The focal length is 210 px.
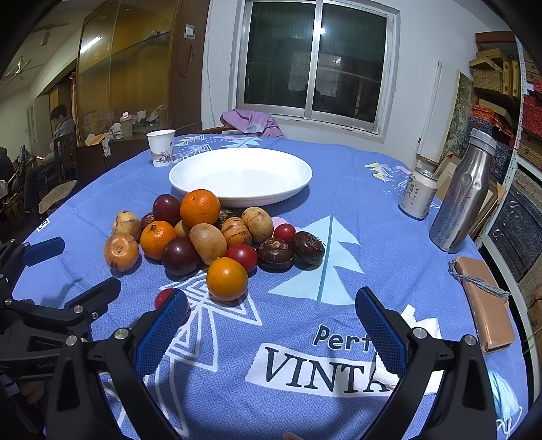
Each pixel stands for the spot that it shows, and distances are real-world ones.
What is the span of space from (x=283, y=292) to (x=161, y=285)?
0.413 ft

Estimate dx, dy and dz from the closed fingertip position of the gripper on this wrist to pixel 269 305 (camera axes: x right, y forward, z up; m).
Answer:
(-0.004, 0.057, -0.033)

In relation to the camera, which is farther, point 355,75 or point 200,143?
point 355,75

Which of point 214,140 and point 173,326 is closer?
point 173,326

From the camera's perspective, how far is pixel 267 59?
1197 millimetres

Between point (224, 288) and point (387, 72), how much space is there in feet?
5.64

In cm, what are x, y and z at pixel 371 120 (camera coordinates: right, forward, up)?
(75.6, 130.2, 84.3)

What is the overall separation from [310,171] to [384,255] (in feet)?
0.64

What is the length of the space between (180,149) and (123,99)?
129.1 cm

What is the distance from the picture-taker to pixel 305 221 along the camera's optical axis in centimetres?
30.0

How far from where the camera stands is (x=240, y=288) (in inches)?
6.85

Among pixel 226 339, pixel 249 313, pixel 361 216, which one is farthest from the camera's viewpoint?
pixel 361 216

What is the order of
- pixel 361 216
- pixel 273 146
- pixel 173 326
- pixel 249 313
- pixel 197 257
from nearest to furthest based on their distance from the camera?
pixel 173 326 → pixel 249 313 → pixel 197 257 → pixel 361 216 → pixel 273 146

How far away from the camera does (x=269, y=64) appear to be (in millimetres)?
1225

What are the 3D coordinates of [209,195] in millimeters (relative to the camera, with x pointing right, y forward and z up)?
(-70, 225, 40)

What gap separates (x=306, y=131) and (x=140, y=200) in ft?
4.38

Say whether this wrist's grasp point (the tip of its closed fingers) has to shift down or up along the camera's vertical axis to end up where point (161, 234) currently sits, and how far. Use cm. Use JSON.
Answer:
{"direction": "up", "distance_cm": 3.3}

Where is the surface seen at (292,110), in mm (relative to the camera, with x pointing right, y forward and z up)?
(156, 1400, 914)

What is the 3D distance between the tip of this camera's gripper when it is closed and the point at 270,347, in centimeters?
5.3

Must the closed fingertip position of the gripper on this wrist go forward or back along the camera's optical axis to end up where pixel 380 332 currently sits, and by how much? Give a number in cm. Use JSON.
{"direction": "back", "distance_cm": 5.3}

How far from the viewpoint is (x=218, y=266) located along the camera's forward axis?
174 mm

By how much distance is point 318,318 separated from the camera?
176 millimetres

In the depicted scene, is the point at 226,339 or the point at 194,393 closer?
the point at 194,393

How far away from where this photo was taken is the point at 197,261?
0.662 ft

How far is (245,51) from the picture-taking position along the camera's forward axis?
1153mm

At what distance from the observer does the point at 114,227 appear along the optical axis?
0.21 meters

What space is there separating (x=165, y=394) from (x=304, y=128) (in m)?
1.56
